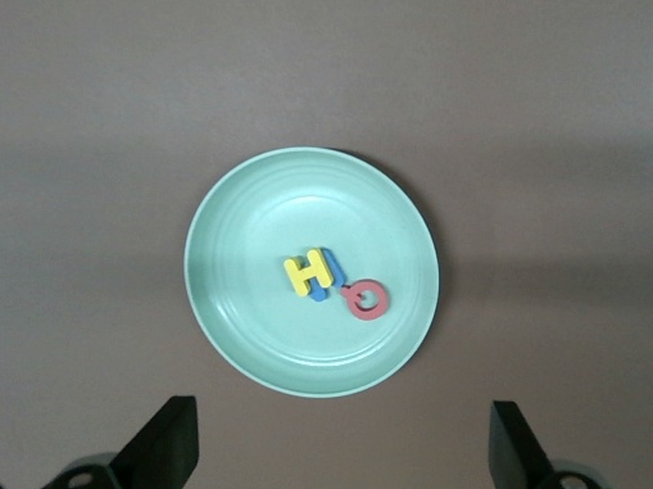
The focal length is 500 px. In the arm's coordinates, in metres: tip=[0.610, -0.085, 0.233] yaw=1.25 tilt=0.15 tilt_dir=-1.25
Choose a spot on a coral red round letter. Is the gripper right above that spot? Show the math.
Coral red round letter: at (368, 299)
Where the gripper would land: (398, 265)
Error right in the picture ≈ -0.024 m
Error up in the picture ≈ -0.029 m
Picture right, in the arm's axes = (cos(yaw), sin(yaw)) = (cos(1.25), sin(1.25)) = (0.315, 0.949)
Picture up, in the arm's axes = (-sin(yaw), cos(yaw)) = (-0.949, 0.315)
Move = error right * picture right + error up * picture up = -0.024 * (0.315, 0.949) + (-0.029) * (-0.949, 0.315) = (0.020, -0.032) m
Target = tip + move = (0.610, -0.085) + (0.020, -0.032) = (0.630, -0.117) m
Distance to move = sqrt(0.020^2 + (-0.032)^2) = 0.038 m
Lined up (within 0.02 m)? 0.038 >= 0.02, so no
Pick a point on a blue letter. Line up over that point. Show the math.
Blue letter: at (336, 268)
Where the gripper would land: (398, 265)
Error right in the picture ≈ -0.048 m
Error up in the picture ≈ -0.003 m
Picture right, in the arm's axes = (cos(yaw), sin(yaw)) = (cos(1.25), sin(1.25)) = (0.315, 0.949)
Picture up, in the arm's axes = (-sin(yaw), cos(yaw)) = (-0.949, 0.315)
Move = error right * picture right + error up * picture up = -0.048 * (0.315, 0.949) + (-0.003) * (-0.949, 0.315) = (-0.012, -0.046) m
Target = tip + move = (0.610, -0.085) + (-0.012, -0.046) = (0.598, -0.131) m
Distance to move = sqrt((-0.012)^2 + (-0.046)^2) = 0.048 m
Lined up before the move (within 0.02 m)? 0.048 >= 0.02, so no
